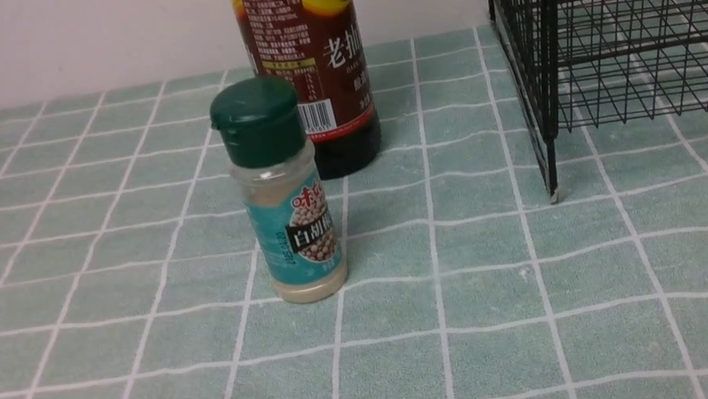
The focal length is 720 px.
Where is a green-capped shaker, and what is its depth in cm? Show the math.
Location: (286, 194)
Edge pixels: (244, 81), (317, 300)
Size in the image = √((317 − 244)² + (300 − 81)²) = 231 px
Physical size ≈ 10.6 cm
Distance = focal length × physical size ÷ size in the image = 720 × 10.6 ÷ 231 = 33.0 cm
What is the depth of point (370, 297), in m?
0.347
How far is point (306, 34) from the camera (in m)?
0.371
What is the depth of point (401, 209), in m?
0.397
